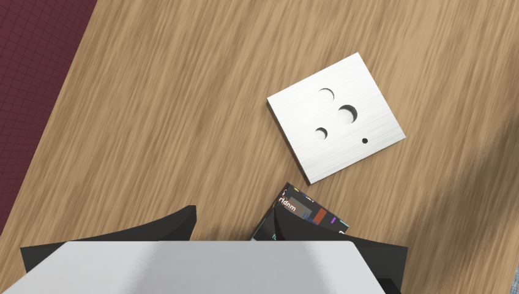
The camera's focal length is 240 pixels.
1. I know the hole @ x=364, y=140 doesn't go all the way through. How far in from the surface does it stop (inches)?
0.4
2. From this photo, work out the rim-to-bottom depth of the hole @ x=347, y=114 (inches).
0.4
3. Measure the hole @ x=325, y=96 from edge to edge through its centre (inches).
0.8
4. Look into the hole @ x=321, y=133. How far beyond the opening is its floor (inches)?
0.3
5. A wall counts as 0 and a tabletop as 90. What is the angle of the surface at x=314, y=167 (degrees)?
90
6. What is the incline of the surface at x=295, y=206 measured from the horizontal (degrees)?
0
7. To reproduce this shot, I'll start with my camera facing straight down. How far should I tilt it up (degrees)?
6
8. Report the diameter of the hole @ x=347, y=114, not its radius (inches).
0.9
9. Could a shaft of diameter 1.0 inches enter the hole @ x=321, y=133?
no
